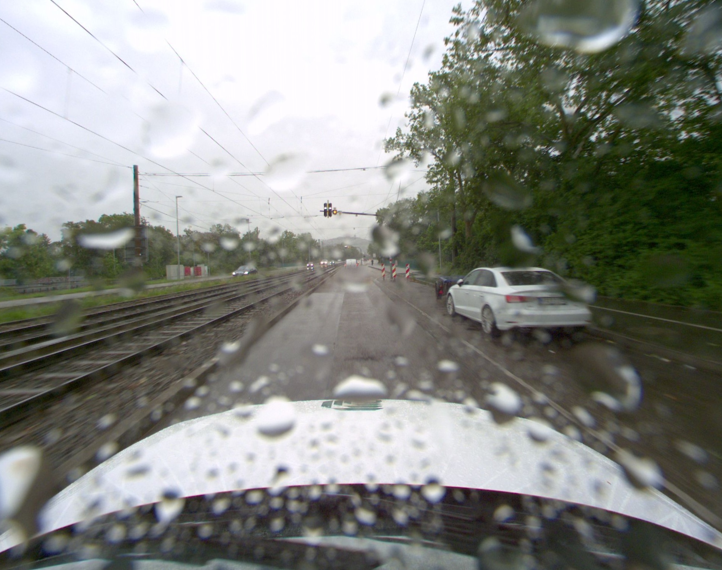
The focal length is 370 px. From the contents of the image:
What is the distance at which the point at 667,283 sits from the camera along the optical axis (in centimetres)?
982

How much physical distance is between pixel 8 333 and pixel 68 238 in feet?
180

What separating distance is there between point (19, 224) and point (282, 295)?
134ft

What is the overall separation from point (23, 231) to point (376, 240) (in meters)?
38.4

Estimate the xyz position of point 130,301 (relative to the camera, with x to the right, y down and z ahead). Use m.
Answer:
(-9.65, 0.66, 15.06)

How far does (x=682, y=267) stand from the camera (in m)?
9.72

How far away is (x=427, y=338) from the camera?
7.23m

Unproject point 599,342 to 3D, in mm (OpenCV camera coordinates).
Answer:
(4222, 995, 6851)

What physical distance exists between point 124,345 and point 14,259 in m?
44.2

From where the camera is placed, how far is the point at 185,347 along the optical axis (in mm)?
6700

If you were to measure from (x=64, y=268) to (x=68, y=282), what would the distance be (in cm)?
1248

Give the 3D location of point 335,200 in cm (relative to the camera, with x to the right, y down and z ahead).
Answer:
(-221, -713, 3065)

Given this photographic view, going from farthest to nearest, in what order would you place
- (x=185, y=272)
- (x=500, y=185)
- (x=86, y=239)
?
(x=86, y=239) > (x=185, y=272) > (x=500, y=185)

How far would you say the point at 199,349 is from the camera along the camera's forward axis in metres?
6.23

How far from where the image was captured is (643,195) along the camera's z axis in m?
13.8

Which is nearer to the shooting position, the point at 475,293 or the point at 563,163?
the point at 475,293

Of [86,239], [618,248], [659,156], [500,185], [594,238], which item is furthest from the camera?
[86,239]

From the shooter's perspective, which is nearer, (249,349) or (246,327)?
(249,349)

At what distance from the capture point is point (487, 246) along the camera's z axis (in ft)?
78.3

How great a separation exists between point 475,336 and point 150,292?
16221mm

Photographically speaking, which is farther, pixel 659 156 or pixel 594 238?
pixel 659 156

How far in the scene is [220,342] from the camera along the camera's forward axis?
664cm

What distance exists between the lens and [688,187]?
13.2 metres
